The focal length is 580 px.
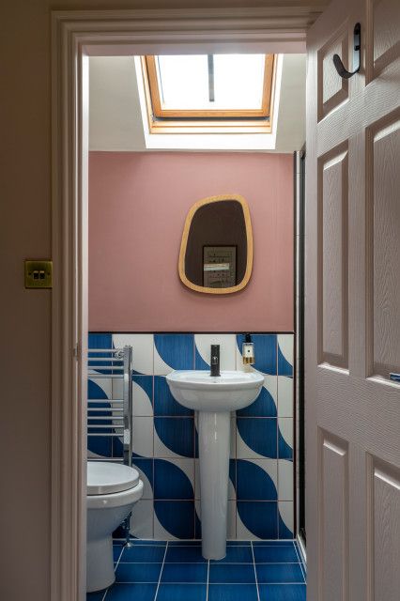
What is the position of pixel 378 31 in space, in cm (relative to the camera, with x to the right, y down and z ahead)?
(42, -64, 137)

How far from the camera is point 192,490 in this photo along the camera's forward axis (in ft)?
10.2

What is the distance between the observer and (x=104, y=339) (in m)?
3.15

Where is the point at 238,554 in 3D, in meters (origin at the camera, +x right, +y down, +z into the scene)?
(0.20, 1.29, 2.93)

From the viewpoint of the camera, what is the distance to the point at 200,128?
312 cm

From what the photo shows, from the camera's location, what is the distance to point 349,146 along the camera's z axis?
4.91 feet

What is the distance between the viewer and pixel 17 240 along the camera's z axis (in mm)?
1833

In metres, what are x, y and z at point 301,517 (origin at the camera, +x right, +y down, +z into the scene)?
(0.54, 1.16, 3.07)

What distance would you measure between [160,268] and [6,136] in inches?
56.0

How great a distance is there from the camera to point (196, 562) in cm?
285

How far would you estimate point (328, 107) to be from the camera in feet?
5.37

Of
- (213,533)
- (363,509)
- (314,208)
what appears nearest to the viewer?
(363,509)

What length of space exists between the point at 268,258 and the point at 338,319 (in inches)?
63.8

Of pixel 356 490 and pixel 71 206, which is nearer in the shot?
pixel 356 490

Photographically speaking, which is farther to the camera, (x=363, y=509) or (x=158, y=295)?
(x=158, y=295)

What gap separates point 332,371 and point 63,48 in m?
1.30

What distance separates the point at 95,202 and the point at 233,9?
1.57 m

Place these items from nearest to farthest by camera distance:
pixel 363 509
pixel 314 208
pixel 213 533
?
pixel 363 509
pixel 314 208
pixel 213 533

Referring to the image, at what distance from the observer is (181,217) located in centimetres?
315

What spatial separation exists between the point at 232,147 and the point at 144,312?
3.32 feet

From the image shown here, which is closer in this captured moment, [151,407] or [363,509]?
[363,509]

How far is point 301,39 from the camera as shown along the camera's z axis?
1.81 meters

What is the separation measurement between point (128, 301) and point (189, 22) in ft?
5.42
